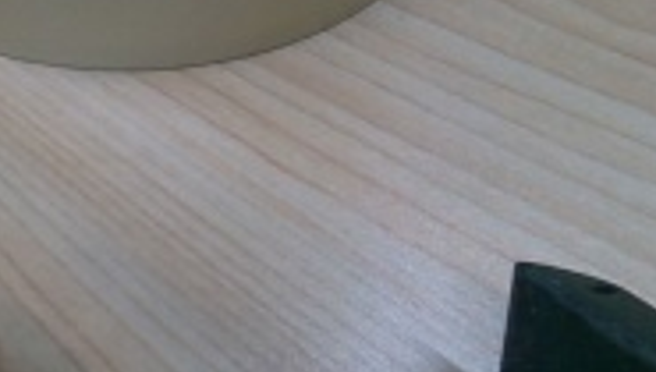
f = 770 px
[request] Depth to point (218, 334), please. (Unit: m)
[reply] Roughly 0.107m.
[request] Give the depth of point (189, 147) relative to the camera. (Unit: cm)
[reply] 12.6cm, roughly.
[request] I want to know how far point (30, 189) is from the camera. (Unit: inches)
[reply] Looks like 4.6in.
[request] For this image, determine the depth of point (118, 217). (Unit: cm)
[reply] 11.6cm.
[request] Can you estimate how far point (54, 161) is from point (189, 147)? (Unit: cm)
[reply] Estimated: 2.2cm.
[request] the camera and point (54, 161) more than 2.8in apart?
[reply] Yep.
